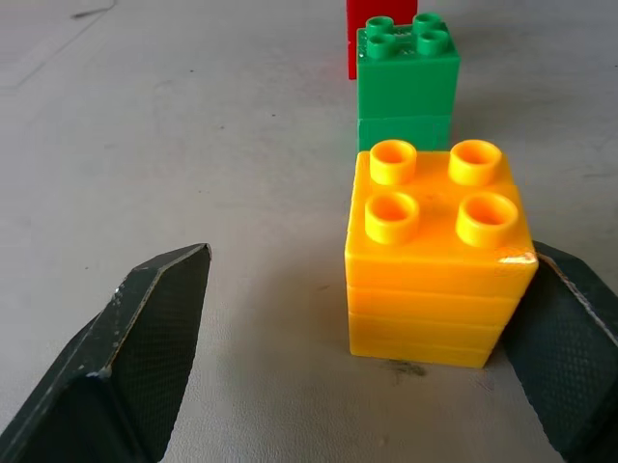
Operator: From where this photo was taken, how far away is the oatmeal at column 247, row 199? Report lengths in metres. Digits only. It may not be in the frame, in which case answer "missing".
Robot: missing
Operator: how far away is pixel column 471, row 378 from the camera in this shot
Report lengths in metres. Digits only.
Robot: 0.083
